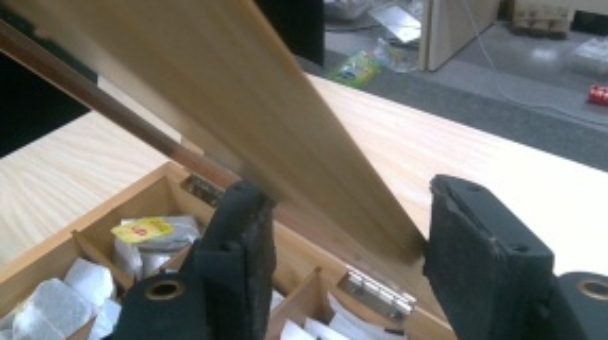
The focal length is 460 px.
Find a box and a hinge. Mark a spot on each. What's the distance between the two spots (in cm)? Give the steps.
Box: pixel (311, 273), depth ≈ 24.2 cm
Hinge: pixel (394, 302), depth ≈ 22.6 cm
Gap in the image plane ≈ 4.2 cm
Depth gap = 24.2 - 22.6 = 1.6 cm
Total distance = √(gap in the image plane² + depth gap²) = √(4.2² + 1.6²) = 4.5 cm
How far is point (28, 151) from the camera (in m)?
0.488
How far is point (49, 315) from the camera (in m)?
0.252
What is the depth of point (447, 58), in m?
1.824
